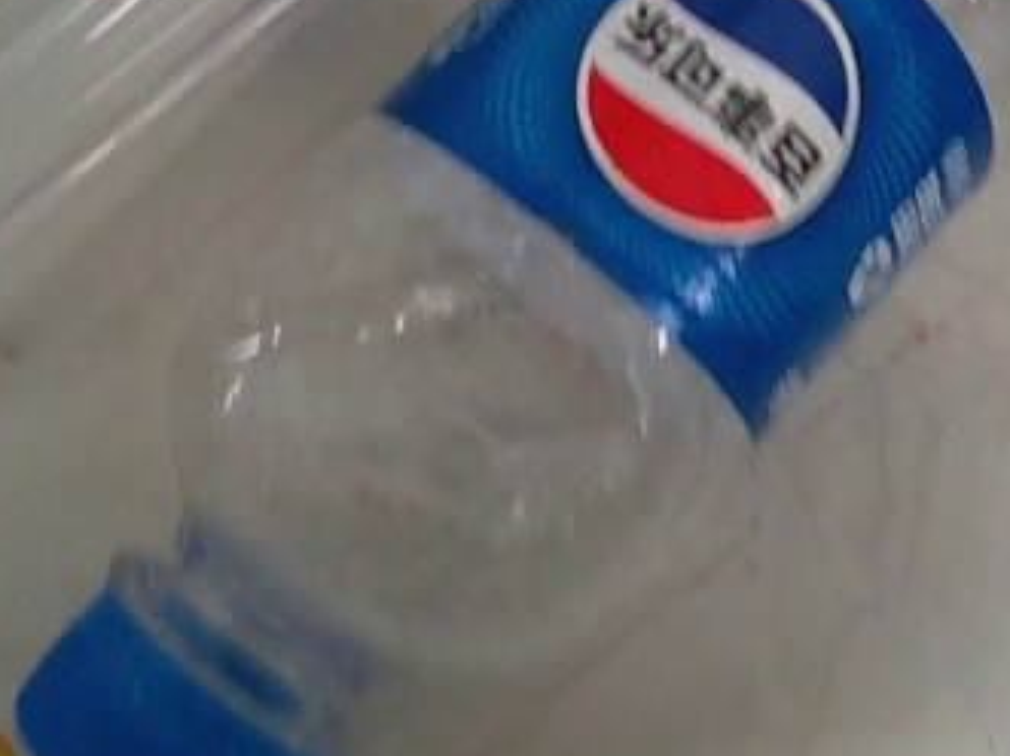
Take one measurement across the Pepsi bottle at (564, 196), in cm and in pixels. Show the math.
Physical span ≈ 5.0 cm
Edge pixels: (432, 52), (775, 425)
Span in the image = √((775 - 432)² + (425 - 52)²) = 507 px
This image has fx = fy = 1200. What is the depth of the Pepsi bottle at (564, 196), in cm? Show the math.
Distance = focal length · physical span / span in the image = 1200 · 5.0 / 507 = 11.8 cm
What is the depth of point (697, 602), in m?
0.157
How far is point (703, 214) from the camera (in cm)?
10.8
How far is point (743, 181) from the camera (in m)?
0.109
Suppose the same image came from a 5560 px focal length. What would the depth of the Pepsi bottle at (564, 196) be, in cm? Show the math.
Distance = focal length · physical span / span in the image = 5560 · 5.0 / 507 = 54.8 cm
